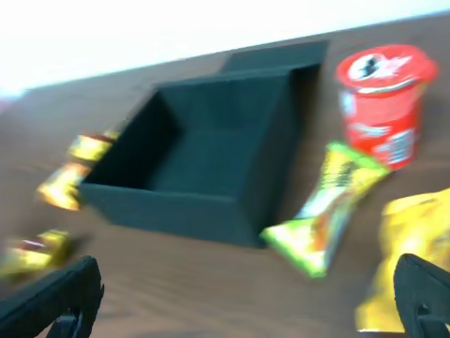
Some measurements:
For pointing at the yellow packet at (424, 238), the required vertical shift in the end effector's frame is down.
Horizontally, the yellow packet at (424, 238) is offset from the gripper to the right.
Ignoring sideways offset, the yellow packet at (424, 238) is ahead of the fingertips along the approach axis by 11.5 centimeters.
